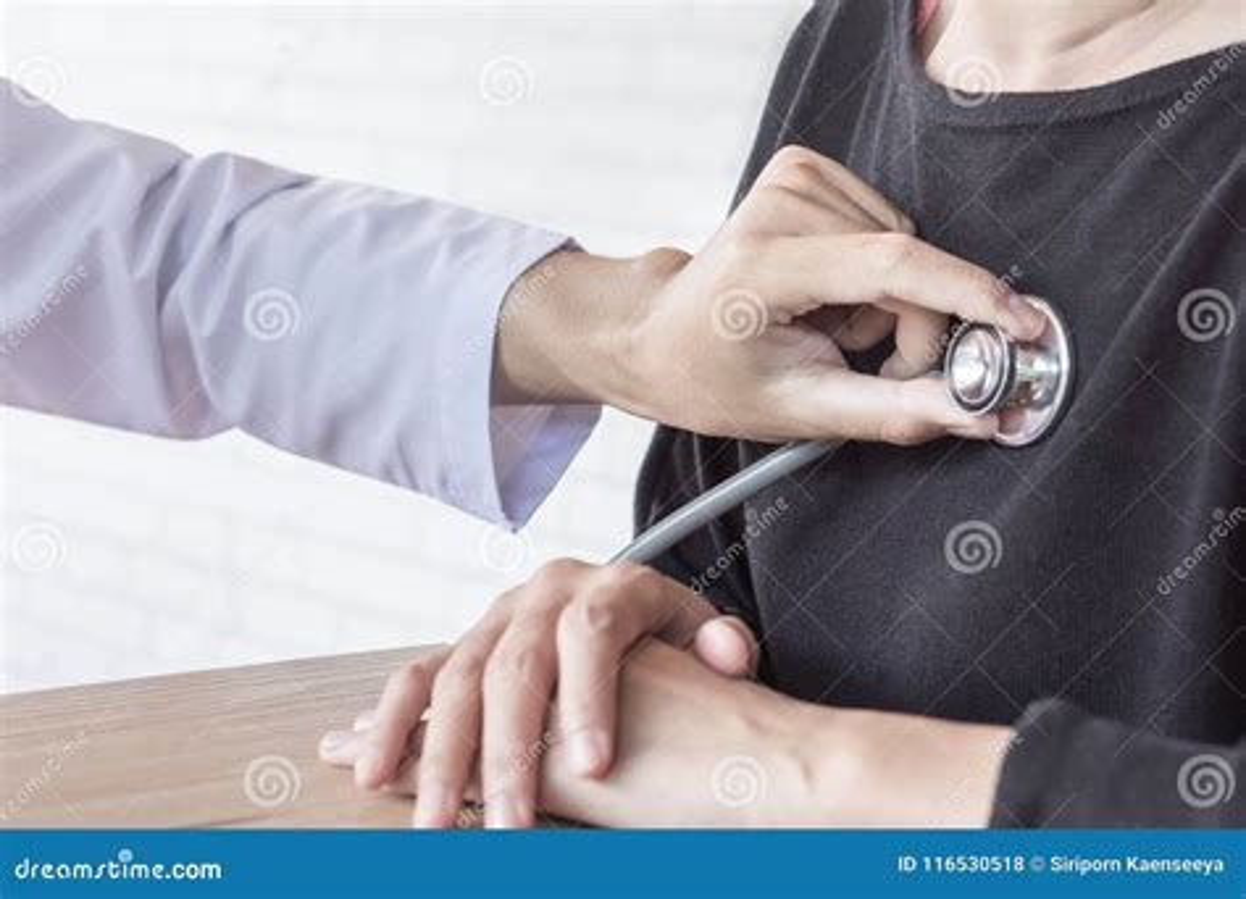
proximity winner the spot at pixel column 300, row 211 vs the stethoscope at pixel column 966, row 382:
the stethoscope at pixel column 966, row 382
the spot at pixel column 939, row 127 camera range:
0.924 metres
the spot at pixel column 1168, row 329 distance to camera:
0.831 metres
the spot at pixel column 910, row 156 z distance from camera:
0.940 metres
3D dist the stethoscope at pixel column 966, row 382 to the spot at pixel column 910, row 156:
0.145 metres
